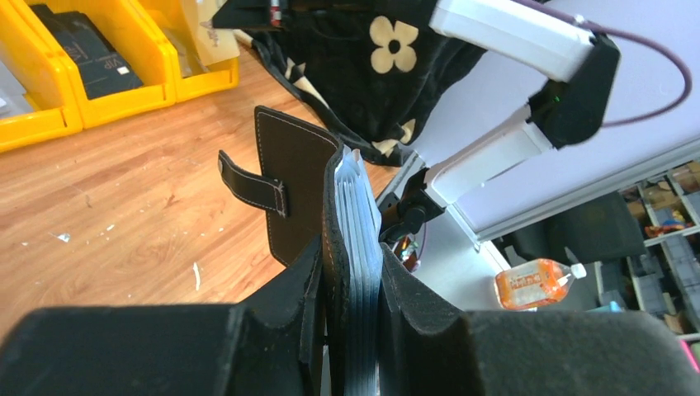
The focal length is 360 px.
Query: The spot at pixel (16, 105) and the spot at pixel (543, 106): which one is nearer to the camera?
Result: The spot at pixel (16, 105)
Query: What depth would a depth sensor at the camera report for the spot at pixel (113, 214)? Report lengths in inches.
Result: 15.5 in
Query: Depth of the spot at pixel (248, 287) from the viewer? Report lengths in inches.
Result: 18.4 in
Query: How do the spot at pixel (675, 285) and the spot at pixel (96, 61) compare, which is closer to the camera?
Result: The spot at pixel (96, 61)
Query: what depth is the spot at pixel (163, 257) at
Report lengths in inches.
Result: 16.1 in
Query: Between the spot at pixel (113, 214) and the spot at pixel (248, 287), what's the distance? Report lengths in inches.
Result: 7.0 in
